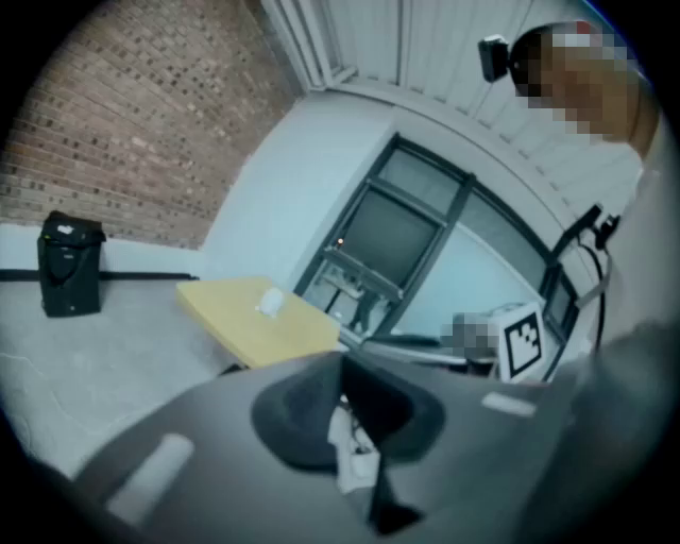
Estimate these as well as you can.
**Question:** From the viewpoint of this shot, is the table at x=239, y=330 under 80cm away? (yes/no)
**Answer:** Yes.

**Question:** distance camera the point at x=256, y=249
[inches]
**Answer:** 52.3in.

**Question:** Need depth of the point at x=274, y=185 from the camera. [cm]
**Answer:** 132.3cm.

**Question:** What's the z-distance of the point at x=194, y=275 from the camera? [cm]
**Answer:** 148.9cm.

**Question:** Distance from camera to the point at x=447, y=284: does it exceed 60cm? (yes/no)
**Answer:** Yes.

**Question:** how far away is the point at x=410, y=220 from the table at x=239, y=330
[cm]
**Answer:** 163.2cm.

